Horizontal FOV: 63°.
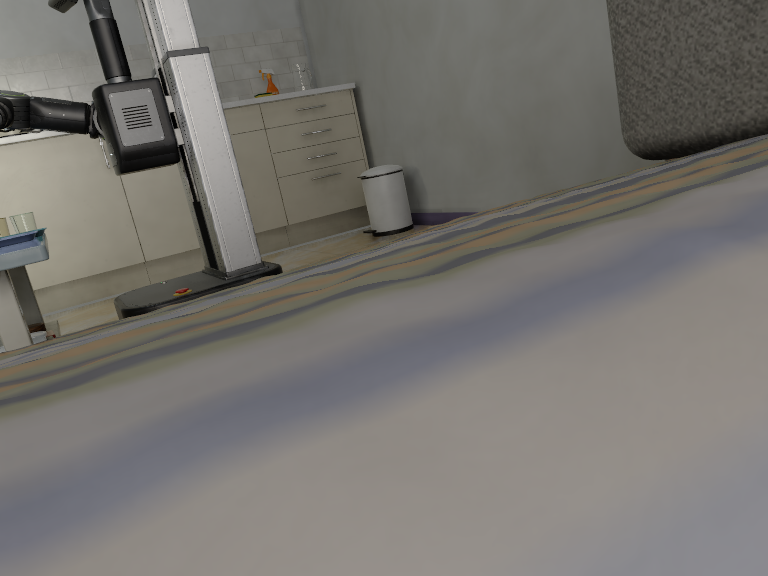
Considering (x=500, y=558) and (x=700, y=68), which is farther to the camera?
(x=700, y=68)

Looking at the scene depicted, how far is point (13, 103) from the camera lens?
1.59 m

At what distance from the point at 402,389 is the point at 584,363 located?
4.1cm

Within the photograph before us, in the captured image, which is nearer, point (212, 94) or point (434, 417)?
point (434, 417)

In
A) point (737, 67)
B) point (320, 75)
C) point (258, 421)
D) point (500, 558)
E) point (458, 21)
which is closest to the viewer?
point (500, 558)

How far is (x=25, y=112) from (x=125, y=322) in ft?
4.09

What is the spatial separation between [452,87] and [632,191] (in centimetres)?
281.1

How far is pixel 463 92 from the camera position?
3.03 m

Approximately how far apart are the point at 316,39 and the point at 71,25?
1495mm

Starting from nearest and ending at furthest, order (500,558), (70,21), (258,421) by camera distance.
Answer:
(500,558)
(258,421)
(70,21)

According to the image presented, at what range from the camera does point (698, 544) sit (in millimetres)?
110

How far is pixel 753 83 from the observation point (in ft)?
3.46

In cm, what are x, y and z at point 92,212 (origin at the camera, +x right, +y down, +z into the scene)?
(-153.8, -39.8, 328.4)

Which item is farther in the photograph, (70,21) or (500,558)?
(70,21)

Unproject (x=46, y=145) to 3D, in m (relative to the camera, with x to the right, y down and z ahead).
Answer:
(-1.710, -0.722, 3.153)

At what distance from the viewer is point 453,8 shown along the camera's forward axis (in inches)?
114.83

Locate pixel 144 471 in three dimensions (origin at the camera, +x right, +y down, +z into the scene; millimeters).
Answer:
(-45, 34, 116)

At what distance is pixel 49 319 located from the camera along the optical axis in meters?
3.15

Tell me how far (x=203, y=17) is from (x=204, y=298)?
3837 millimetres

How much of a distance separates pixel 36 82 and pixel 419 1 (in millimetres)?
2253

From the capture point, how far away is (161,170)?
11.240ft

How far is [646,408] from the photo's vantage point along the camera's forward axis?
128mm

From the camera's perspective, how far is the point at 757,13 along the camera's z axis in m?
1.02
